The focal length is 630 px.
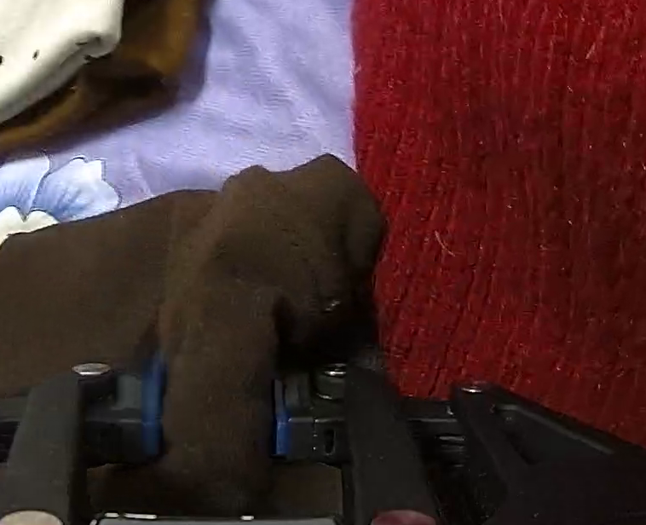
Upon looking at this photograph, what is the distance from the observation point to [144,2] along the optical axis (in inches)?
8.24

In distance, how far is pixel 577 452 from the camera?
0.08 metres

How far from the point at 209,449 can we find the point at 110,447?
1.4 cm

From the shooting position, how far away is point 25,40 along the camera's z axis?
211 millimetres

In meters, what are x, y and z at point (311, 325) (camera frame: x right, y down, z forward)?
(-0.002, 0.010, 0.104)

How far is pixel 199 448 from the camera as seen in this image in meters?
0.09

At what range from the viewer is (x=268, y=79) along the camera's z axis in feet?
0.67

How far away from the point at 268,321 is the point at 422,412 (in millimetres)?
28

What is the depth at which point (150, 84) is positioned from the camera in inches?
8.58

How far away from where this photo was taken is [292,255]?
0.10 metres

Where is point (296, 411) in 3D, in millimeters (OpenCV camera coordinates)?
(-4, 22, 94)

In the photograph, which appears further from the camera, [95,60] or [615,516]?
[95,60]

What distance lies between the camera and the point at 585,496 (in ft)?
0.22

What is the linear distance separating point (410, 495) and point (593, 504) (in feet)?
0.07

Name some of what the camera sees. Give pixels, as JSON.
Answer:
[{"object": "brown cloth", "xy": [60, 292]}]

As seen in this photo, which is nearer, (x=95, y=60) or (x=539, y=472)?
(x=539, y=472)

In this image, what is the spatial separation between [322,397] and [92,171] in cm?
16.6
